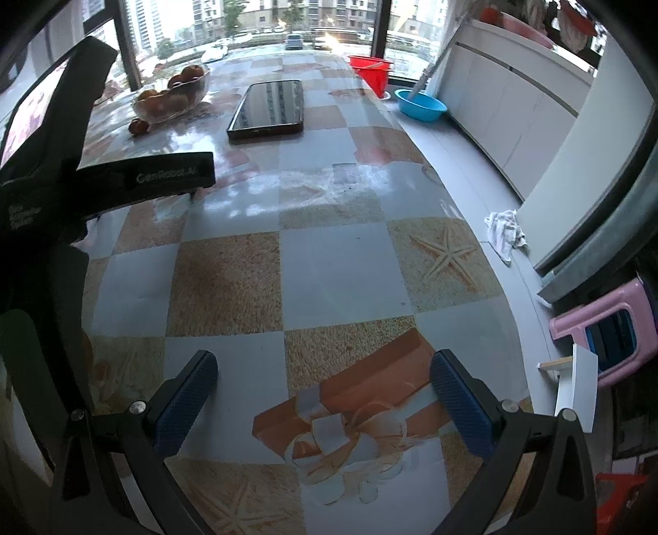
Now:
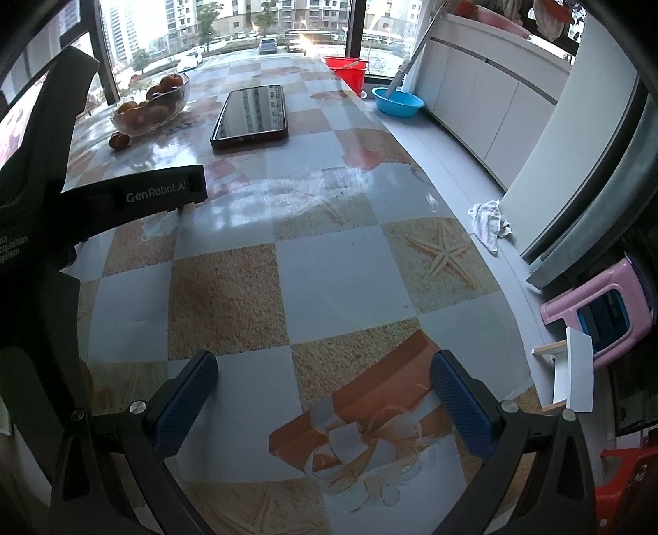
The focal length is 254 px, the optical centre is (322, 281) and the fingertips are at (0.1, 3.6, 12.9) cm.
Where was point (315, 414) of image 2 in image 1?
[301, 401]
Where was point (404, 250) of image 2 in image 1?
[408, 248]
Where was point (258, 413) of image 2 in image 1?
[246, 395]
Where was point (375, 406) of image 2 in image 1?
[361, 400]
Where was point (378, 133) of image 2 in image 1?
[392, 132]
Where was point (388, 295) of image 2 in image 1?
[387, 292]
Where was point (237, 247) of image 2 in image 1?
[242, 233]
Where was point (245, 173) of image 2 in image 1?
[258, 164]
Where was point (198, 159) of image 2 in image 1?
[213, 148]
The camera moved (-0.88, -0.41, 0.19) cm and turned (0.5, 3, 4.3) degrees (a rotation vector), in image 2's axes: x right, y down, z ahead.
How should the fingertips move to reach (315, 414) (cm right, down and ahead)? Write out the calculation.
Match in image 1: (301, 401)
Lens distortion: noticeable, but triangulation still works here
Corrected for the turn = (301, 401) rotated by (-0.5, -3, -4.3) degrees = (297, 406)
Shift in x = 297 - 315 = -18 px
Pixels from centre = 297 - 322 = -25 px
Depth = (focal length · move right - pixels from centre · move ahead) / shift = (254 · (-0.88) - (-25) · 0.19) / (-18) = (-223.52 - (-4.75)) / (-18) = -218.77 / (-18) = 12.2 cm
Right of the camera ≈ -0.4 cm
Down from the camera ≈ 7.1 cm
Offset = (right, down, depth) - fingertips = (-0.4, 7.1, 12.2) - (0.1, 3.6, 12.9) = (-0.5, 3.5, -0.7) cm
Would closing now pinch that exact spot? no
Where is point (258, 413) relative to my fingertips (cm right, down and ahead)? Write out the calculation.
Match in image 1: (246, 395)
Lens distortion: noticeable, but triangulation still works here
Corrected for the turn = (246, 395) rotated by (-0.5, -3, -4.3) degrees = (240, 406)
Shift in x = 240 - 258 = -18 px
Pixels from centre = 240 - 322 = -82 px
Depth = (focal length · move right - pixels from centre · move ahead) / shift = (254 · (-0.88) - (-82) · 0.19) / (-18) = (-223.52 - (-15.58)) / (-18) = -207.94 / (-18) = 11.6 cm
Right of the camera ≈ -3.3 cm
Down from the camera ≈ 6.9 cm
Offset = (right, down, depth) - fingertips = (-3.3, 6.9, 11.6) - (0.1, 3.6, 12.9) = (-3.4, 3.3, -1.3) cm
Would closing now pinch that exact spot? no
